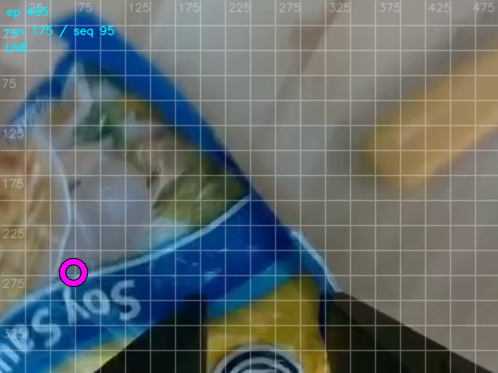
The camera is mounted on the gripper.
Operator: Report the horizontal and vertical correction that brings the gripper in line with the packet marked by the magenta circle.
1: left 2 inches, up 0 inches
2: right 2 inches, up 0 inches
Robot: 1
